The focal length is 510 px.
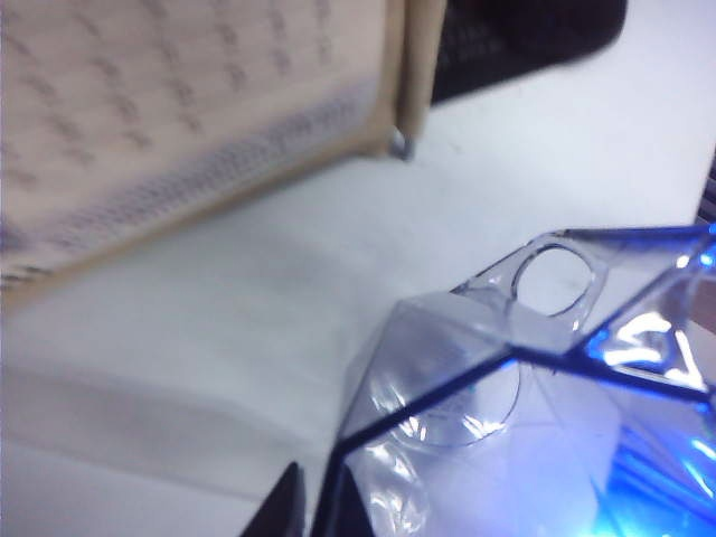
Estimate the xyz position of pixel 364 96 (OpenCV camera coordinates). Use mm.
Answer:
(-1, -56, 164)

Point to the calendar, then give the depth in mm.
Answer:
(169, 124), 132 mm

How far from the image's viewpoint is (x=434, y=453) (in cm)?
18.5

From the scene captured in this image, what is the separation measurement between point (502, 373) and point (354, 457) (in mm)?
65

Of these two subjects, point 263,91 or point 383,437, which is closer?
point 263,91

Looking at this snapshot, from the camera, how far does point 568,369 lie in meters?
0.204

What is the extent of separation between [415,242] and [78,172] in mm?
121

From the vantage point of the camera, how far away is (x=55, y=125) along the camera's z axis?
117 mm

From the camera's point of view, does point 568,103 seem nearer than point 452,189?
No

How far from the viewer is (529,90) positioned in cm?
23.1

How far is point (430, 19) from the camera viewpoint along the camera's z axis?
0.155 metres

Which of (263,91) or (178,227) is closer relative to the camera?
(263,91)

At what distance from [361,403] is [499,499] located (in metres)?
0.063

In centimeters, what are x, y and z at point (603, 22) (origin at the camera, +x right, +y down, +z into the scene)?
(10.6, -11.1, 22.9)

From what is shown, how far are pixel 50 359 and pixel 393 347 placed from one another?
0.117 m

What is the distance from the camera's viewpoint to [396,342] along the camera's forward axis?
19.4 centimetres

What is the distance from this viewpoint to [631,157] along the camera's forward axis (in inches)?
9.33

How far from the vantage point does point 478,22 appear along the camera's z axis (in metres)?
0.230
